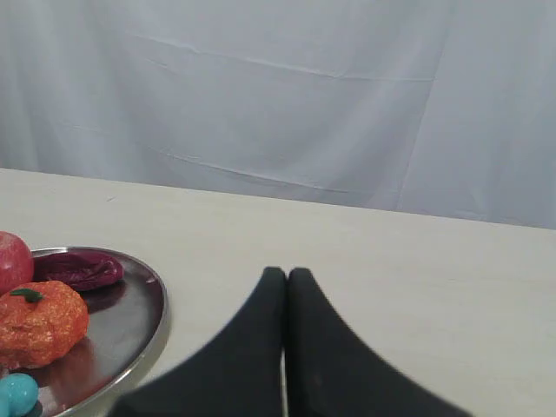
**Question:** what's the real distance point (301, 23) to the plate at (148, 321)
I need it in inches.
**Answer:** 29.3 in

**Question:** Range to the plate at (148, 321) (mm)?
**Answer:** 425 mm

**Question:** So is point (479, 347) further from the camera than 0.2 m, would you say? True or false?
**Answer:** True

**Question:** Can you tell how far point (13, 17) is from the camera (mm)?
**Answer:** 983 mm

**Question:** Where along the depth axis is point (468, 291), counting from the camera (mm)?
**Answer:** 497 mm

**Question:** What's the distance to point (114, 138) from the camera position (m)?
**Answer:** 1.128 m

